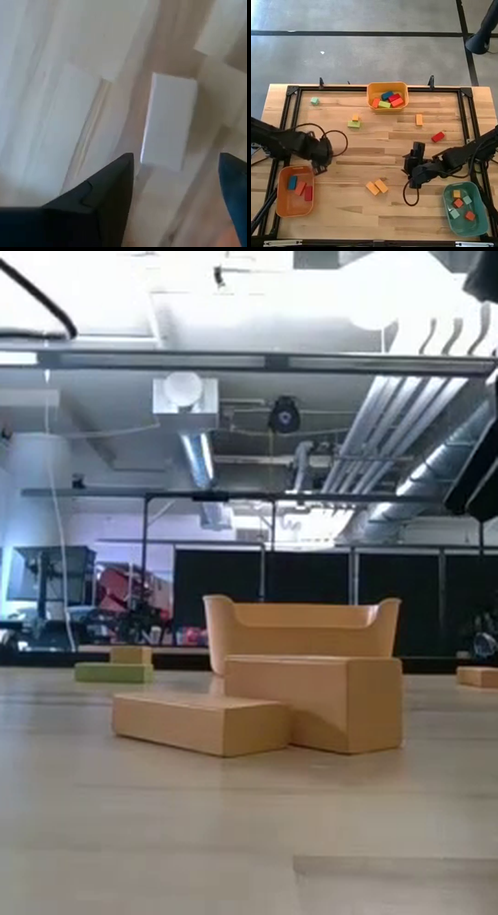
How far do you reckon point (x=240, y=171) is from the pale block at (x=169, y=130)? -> 7 cm
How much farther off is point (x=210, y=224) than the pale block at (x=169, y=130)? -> 3 cm
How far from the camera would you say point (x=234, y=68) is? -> 15 cm
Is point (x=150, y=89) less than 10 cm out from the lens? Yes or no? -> no
